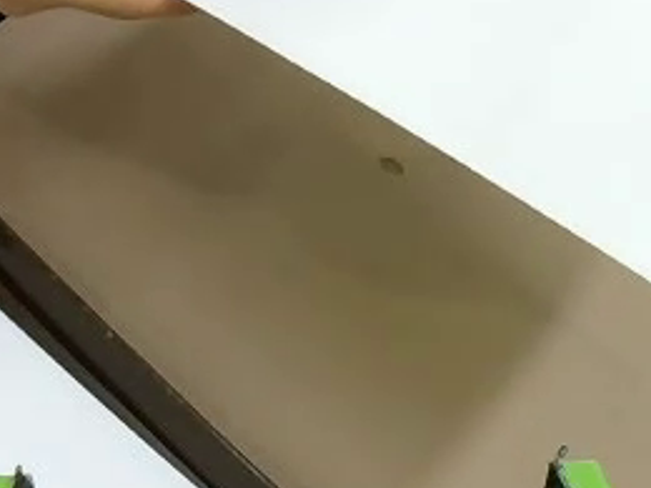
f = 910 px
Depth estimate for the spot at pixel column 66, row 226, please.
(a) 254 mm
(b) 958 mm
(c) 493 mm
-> c
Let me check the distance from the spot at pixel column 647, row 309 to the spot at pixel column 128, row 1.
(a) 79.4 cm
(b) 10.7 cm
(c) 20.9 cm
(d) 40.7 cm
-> d
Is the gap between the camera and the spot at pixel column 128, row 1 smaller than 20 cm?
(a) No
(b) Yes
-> a
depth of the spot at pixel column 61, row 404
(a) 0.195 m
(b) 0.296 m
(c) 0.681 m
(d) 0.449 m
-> d
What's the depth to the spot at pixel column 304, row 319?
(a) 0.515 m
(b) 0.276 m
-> a
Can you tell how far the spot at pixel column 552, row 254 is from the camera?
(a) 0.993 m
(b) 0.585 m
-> b
